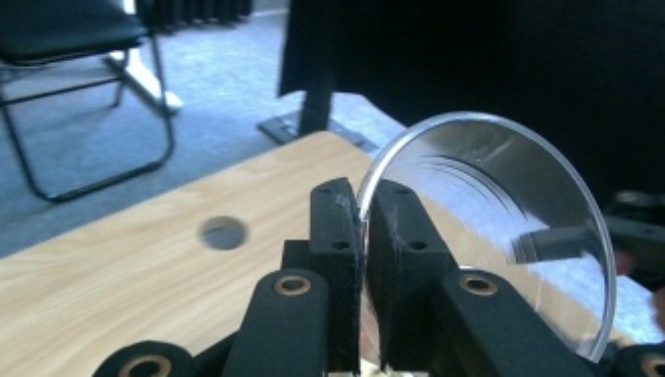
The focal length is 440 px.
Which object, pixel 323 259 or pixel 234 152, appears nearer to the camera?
pixel 323 259

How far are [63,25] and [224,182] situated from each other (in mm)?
896

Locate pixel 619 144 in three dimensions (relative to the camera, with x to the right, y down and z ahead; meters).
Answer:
(0.708, -0.109, 1.101)

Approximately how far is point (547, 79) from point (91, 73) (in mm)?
1643

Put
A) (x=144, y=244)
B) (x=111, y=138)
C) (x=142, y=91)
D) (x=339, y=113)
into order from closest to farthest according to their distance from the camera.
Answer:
(x=144, y=244) < (x=111, y=138) < (x=142, y=91) < (x=339, y=113)

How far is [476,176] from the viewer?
18.0cm

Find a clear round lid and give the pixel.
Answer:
(504,222)

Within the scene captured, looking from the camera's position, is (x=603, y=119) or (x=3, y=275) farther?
(x=603, y=119)

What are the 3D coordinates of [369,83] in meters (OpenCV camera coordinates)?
(0.131, -0.373, 1.581)

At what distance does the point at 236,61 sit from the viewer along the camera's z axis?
2059mm

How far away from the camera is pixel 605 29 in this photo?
1.052 m

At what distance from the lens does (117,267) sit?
15.54 inches

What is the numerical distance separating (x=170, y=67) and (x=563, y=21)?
4.966ft

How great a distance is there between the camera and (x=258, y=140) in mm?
1621

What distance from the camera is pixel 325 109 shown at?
159.7cm

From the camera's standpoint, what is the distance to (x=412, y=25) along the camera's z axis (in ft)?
4.570

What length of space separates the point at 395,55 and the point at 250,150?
0.592 metres

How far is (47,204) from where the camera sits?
1.188 meters
